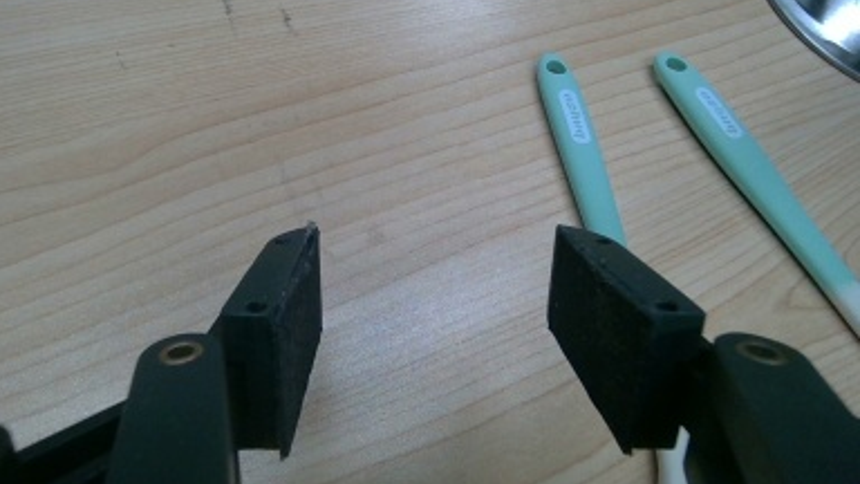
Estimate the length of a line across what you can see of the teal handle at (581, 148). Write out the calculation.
Actual size ≈ 1.3 cm
Edge pixels: (560, 156), (596, 144)
Size in the image = √((596 − 560)² + (156 − 144)²) = 38 px
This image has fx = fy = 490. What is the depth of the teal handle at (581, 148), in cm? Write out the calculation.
Depth = focal length × actual size ÷ size in the image = 490 × 1.3 ÷ 38 = 16.8 cm
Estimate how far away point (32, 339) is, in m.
0.130
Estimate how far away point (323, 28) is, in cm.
18.9
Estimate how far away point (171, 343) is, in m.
0.069
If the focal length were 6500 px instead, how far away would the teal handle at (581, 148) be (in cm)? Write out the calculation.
Depth = focal length × actual size ÷ size in the image = 6500 × 1.3 ÷ 38 = 222.4 cm
